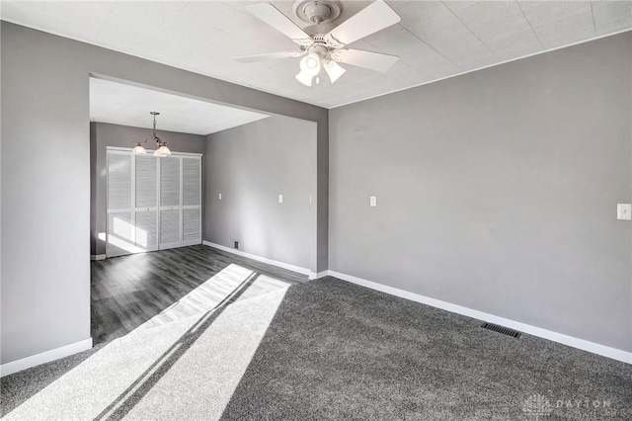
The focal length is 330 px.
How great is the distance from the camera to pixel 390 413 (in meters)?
1.89

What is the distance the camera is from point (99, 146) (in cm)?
584

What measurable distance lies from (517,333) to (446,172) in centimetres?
163

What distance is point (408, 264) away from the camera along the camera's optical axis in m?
3.80

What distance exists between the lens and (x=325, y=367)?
2.38 metres

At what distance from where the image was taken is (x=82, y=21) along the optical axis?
224 centimetres

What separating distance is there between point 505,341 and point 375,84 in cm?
274

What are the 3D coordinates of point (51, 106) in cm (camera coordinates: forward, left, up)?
(241, 194, 76)

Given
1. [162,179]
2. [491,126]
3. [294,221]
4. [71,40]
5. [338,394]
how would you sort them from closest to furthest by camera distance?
[338,394] < [71,40] < [491,126] < [294,221] < [162,179]

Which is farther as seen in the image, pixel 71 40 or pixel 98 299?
pixel 98 299

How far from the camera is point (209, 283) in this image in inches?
174

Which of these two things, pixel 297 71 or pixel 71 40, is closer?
pixel 71 40

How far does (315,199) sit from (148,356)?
2695 mm

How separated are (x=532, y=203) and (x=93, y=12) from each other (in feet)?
11.9

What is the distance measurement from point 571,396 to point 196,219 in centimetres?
673

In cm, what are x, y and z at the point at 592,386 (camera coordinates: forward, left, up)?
(216, -181, -116)

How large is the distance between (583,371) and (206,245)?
6415 millimetres

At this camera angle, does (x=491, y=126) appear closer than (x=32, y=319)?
No

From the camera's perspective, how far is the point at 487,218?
3.15m

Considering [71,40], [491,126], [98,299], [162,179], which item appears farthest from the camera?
[162,179]

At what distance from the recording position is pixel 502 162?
9.95 ft

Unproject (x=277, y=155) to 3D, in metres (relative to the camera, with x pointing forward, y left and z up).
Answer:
(5.36, 0.62, 0.89)

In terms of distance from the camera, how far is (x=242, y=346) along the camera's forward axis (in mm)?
2666
